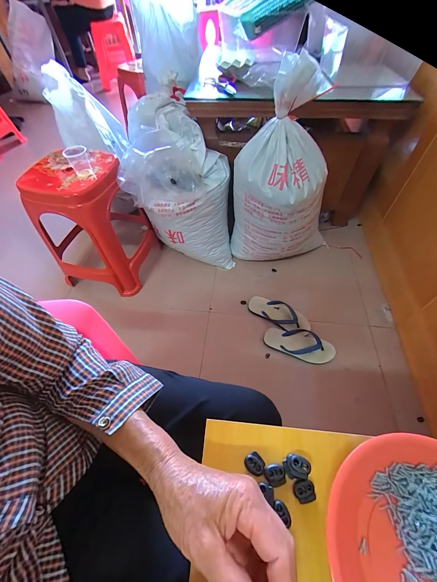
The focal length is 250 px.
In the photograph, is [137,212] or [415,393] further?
[137,212]

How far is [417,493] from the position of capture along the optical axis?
246 mm

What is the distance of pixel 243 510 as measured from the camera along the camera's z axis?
7.78 inches

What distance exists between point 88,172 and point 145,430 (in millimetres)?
777

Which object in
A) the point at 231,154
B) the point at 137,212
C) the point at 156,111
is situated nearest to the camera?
the point at 156,111

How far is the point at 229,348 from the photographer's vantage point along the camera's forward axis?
87.9 centimetres

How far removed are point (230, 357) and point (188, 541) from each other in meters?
0.683

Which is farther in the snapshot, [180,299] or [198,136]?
[180,299]

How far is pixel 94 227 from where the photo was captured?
2.535 ft

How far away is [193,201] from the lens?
2.781ft

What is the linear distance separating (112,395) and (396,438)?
1.035 feet

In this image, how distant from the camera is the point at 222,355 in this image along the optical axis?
0.877 m

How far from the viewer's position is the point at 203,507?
0.202 meters

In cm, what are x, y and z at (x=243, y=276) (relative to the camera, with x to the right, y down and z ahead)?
(10.7, -6.1, 104.5)

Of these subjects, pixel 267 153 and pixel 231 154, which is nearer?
pixel 267 153

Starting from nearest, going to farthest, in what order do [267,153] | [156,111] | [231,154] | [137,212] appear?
[267,153], [156,111], [231,154], [137,212]

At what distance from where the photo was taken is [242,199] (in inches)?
33.48

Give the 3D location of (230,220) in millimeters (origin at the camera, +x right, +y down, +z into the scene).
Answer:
(49, -293, 1036)

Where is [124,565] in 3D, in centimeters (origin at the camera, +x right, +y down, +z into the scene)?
(-11.0, 32.2, 29.1)

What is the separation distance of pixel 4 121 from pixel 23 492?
2252 millimetres

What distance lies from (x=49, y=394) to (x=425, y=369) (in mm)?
982

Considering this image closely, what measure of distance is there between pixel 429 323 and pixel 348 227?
1.873 ft

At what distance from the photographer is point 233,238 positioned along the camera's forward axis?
1049mm
